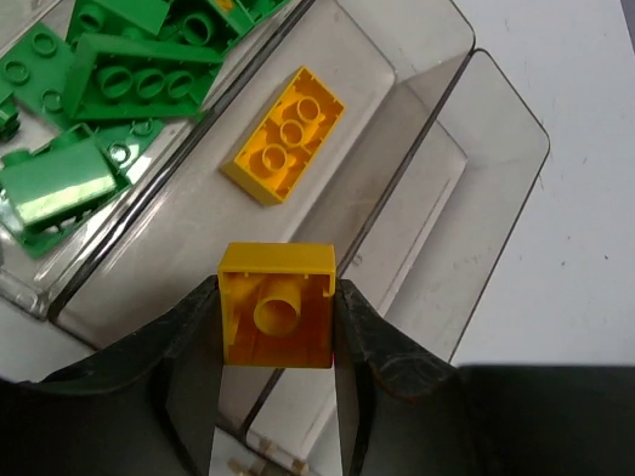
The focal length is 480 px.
Report the point-to-point distance between the orange lego at 288,134 and the containers at 440,97. Answer in centimeters. Just the number. 7.6
How far off is the containers at 440,97 from whoever took this picture (centimeters)? Just the number. 23.5
More than 20 cm between the camera and pixel 362,45? yes
Estimate the camera's range to the orange lego at 288,134. Answer in centimeters. Just the number. 23.6
For this image, determine the depth of the yellow lego at 277,326. Answer in centimeters. Just the number. 13.4
Say the depth of pixel 307,52. Answer in centimeters. Just the number. 26.5
